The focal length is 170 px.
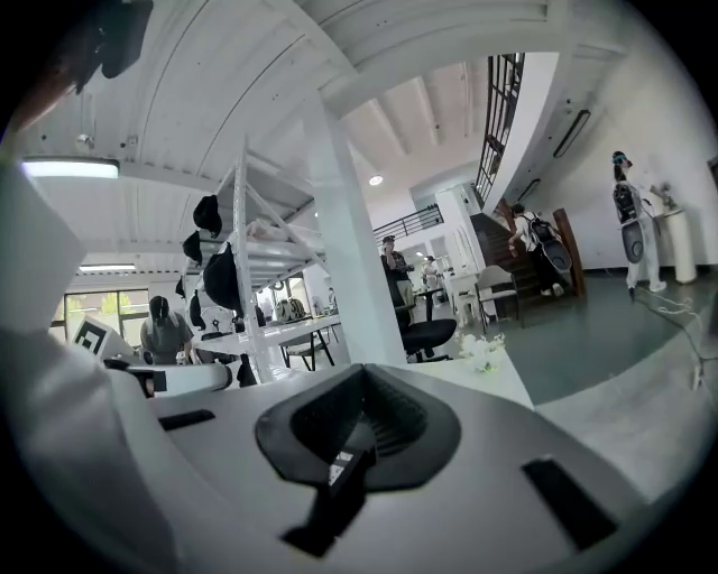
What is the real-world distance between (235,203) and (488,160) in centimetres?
548.0

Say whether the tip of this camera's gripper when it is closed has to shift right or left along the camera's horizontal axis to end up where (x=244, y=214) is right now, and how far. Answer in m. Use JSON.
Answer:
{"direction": "left", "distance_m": 0.461}

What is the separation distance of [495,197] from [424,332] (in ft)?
15.306

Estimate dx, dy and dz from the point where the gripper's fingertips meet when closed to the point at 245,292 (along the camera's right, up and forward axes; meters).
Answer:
(-0.398, 0.025, 0.394)

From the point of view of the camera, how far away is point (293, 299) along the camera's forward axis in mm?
3269

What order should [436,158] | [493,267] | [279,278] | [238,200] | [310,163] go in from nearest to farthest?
[238,200] < [310,163] < [279,278] < [493,267] < [436,158]

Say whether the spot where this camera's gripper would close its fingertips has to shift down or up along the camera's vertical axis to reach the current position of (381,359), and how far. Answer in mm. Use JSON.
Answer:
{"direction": "down", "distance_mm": 309}

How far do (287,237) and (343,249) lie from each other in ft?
0.951

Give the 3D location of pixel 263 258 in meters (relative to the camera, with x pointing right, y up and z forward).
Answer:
(-0.559, 0.140, 0.840)

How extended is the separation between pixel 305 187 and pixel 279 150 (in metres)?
0.930

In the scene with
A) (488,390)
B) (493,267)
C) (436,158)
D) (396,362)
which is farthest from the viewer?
(436,158)

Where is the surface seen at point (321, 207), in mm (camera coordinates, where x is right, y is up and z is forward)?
(-247, 435, 900)

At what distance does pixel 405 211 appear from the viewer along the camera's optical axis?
6.047m

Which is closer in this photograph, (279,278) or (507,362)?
(507,362)

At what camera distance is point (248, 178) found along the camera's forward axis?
2.319 ft

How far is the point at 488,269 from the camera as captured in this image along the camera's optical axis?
197.9cm

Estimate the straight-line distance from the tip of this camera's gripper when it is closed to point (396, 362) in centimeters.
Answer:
82.5

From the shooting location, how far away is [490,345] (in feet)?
1.471

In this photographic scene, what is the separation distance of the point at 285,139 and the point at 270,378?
6.212ft

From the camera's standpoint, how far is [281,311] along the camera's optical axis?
9.549 ft

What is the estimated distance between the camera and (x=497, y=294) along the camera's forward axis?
178.9cm

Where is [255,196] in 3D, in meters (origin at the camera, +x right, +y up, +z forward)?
(-0.474, 0.378, 0.608)

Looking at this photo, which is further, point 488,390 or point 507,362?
point 507,362

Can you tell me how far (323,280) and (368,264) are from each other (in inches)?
217.37

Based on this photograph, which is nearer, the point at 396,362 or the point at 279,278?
the point at 396,362

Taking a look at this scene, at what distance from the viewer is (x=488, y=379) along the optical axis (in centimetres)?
39.3

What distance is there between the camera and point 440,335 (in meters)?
1.042
